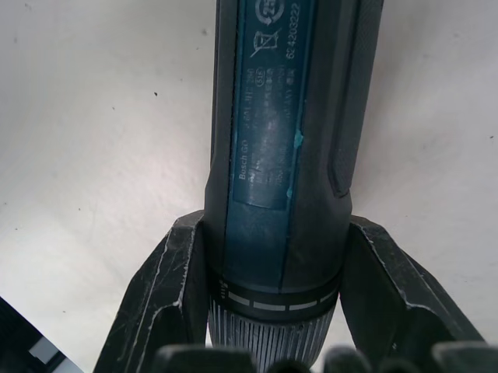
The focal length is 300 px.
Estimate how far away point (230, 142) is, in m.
0.067
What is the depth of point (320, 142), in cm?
6.3
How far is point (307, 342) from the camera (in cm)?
8.2
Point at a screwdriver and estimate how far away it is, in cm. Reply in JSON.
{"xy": [294, 58], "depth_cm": 5.8}
